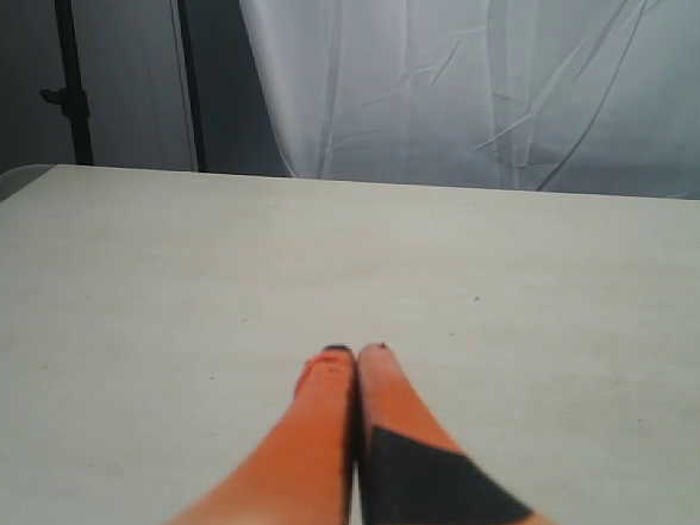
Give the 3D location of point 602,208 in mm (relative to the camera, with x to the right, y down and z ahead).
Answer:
(280, -60, 650)

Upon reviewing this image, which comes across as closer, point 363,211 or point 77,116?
point 363,211

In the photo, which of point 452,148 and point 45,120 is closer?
point 452,148

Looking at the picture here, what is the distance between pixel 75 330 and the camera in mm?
442

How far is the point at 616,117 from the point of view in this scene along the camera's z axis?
2.343ft

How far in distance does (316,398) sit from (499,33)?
0.68 m

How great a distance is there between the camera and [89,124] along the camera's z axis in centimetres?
76.5

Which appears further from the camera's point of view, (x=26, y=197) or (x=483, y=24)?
(x=483, y=24)

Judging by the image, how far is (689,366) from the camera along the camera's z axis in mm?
425

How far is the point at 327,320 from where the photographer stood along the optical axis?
46.1 centimetres

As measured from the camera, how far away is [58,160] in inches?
38.71

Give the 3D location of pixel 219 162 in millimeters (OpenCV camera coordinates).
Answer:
(-245, -188, 1094)

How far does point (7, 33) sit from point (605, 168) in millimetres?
889

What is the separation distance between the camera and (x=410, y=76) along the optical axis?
2.351 feet

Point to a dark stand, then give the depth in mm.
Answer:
(68,77), 726 mm

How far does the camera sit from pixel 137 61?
982 millimetres

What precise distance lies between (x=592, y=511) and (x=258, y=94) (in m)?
0.60

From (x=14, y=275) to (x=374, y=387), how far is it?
0.50 metres
